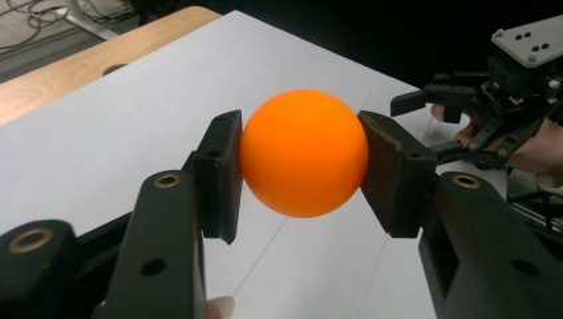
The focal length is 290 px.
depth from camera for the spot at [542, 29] 0.256 m.
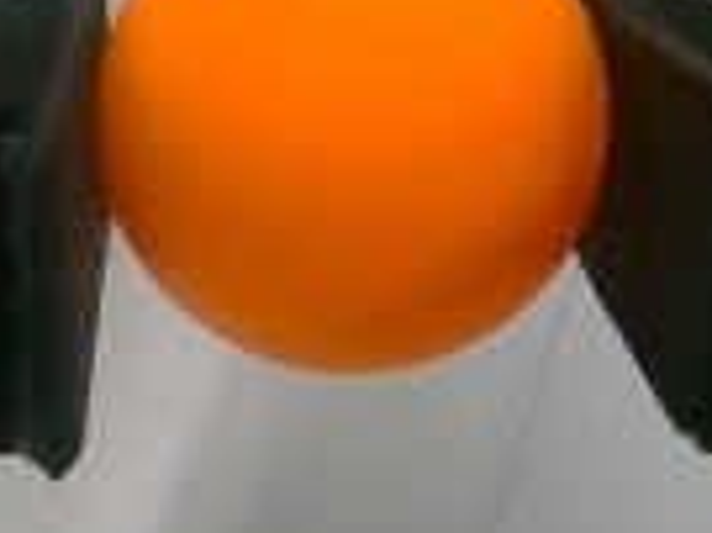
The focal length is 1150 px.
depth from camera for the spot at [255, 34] 0.072 m.
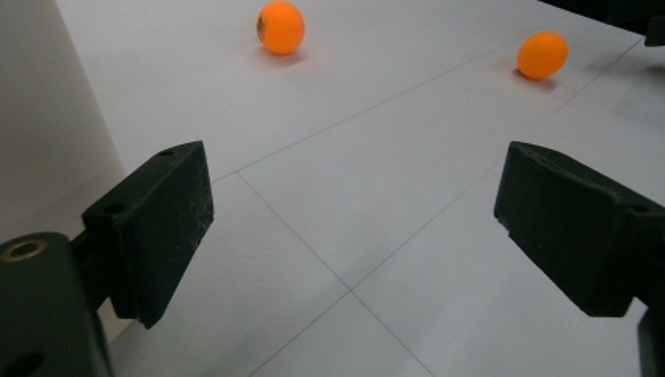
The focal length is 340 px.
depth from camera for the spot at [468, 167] 0.220 m.
